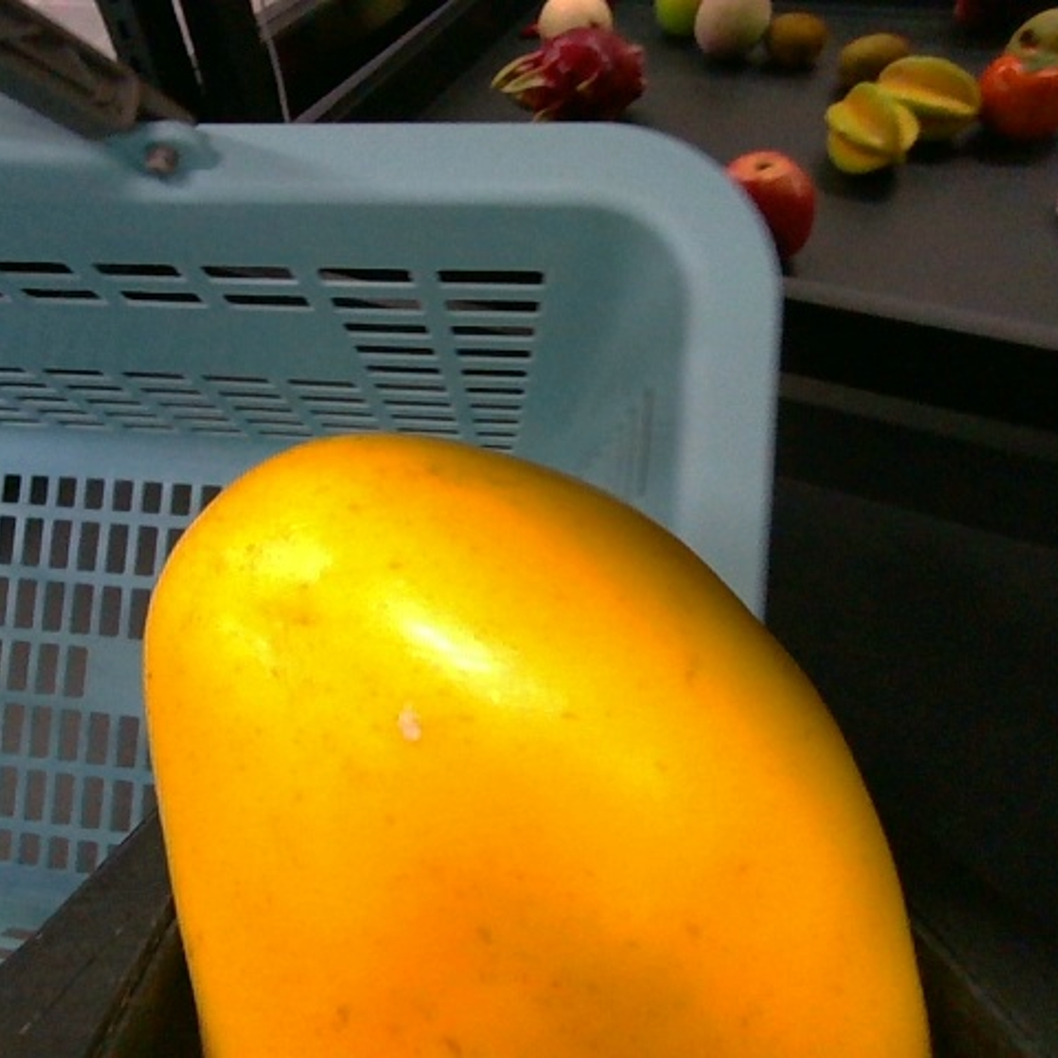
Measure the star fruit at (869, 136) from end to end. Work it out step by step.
Physical span ≈ 8.4 cm
Edge pixels: (836, 103), (897, 164)
Span in the image = √((897 - 836)² + (164 - 103)²) = 86 px
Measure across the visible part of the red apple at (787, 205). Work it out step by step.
Physical span ≈ 8.9 cm
Edge pixels: (753, 150), (807, 238)
Span in the image = √((807 - 753)² + (238 - 150)²) = 103 px
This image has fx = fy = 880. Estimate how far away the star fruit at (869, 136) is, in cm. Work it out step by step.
Depth = focal length × physical span / span in the image = 880 × 8.4 / 86 = 86.0 cm
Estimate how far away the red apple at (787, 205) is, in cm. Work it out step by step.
Depth = focal length × physical span / span in the image = 880 × 8.9 / 103 = 76.0 cm
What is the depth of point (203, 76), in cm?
69.6
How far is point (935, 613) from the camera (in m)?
0.52
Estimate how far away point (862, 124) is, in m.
0.81
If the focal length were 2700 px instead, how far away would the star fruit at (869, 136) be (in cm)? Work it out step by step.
Depth = focal length × physical span / span in the image = 2700 × 8.4 / 86 = 263.7 cm
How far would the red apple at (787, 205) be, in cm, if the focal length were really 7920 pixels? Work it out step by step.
Depth = focal length × physical span / span in the image = 7920 × 8.9 / 103 = 684.3 cm
